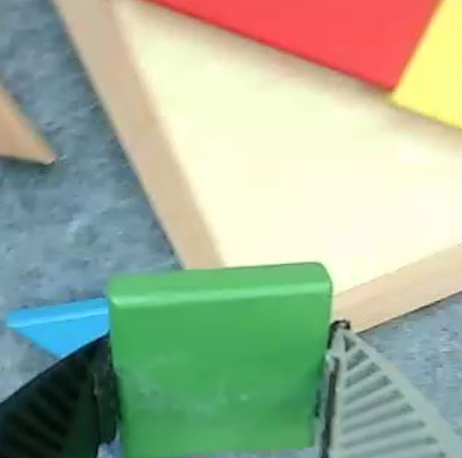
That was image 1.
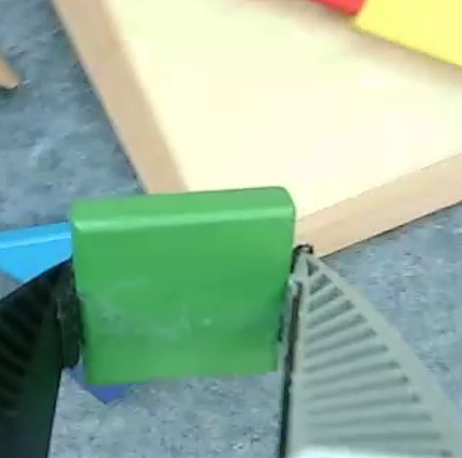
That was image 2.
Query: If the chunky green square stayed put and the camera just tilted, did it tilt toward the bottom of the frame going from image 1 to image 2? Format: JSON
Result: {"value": "yes"}
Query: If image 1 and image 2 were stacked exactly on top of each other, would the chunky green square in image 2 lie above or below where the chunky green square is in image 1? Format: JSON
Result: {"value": "above"}
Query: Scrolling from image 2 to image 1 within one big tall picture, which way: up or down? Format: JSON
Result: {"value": "up"}
